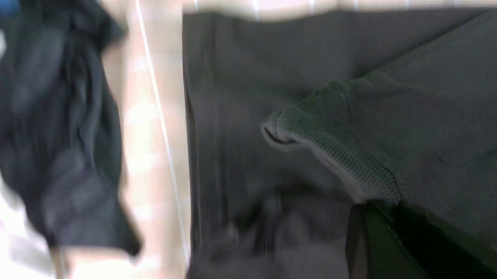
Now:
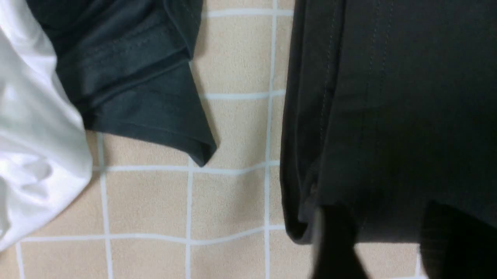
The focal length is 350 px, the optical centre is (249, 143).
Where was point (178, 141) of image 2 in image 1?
[113, 243]
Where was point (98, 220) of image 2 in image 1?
out of view
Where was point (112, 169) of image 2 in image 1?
[71, 272]
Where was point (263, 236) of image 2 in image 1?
out of view
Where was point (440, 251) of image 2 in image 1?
on the gripper
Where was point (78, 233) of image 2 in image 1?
out of view
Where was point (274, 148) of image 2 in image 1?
[186, 235]
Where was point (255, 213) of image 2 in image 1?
out of view
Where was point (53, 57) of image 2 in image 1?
[23, 206]
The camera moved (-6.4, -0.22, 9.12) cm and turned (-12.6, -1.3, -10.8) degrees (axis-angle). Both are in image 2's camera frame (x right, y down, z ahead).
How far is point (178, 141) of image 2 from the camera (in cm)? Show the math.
Same point in image 1: (113, 243)
Lens distortion: small
With the camera's turn undone = (113, 243) rotated by (12.6, 1.3, 10.8) degrees = (117, 138)
Parallax in x = 117 - 178 = -61 px
Pixels from centre = 117 - 249 = -132 px
Depth = (focal length * move right - pixels from centre * move ahead) / parallax = (350 * (-6.4) - (-132) * 9.12) / (-61) = (-2240 - (-1203.84)) / (-61) = -1036.16 / (-61) = 17.0 cm
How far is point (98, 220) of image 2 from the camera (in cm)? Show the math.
Same point in image 1: out of view, so can't triangulate
Depth: about 19.0 cm
